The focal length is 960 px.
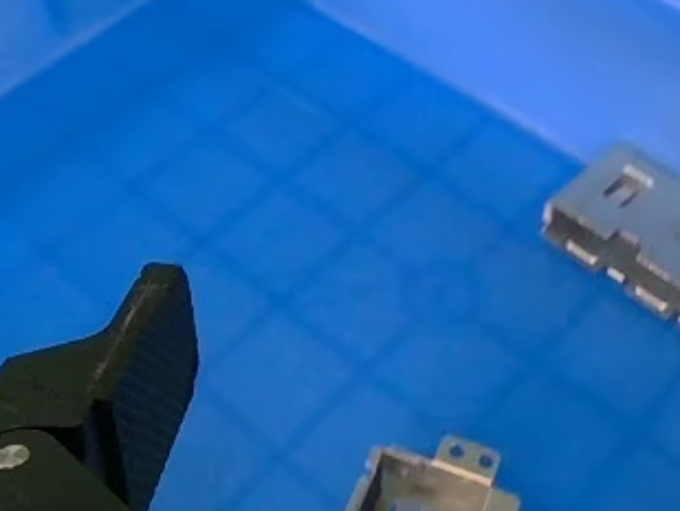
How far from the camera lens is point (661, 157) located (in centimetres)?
27.2

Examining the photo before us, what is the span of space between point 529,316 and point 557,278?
0.015m

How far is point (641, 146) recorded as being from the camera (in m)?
0.276

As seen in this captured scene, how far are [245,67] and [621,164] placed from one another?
0.440 feet

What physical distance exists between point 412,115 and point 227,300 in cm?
8.9

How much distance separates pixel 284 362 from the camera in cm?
26.2

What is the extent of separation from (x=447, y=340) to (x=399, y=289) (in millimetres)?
22

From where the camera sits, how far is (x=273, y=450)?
247 mm

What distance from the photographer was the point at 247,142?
0.311 meters

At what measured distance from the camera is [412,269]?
0.907 feet

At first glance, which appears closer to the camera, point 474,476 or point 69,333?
point 474,476

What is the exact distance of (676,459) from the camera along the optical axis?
0.768 feet

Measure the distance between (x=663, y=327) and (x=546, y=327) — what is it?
0.032 metres

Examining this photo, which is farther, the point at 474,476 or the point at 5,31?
the point at 5,31

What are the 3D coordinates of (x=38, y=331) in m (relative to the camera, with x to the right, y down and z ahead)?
(-0.082, 0.021, 0.275)

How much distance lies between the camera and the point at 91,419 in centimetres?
12.0

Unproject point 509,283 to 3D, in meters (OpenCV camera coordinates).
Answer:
(0.049, 0.008, 0.270)

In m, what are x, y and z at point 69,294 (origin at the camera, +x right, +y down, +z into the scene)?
(-0.076, 0.011, 0.282)

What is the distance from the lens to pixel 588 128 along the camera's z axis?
0.287 m

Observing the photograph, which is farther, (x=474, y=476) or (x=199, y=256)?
(x=199, y=256)

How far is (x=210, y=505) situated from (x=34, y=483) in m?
0.140
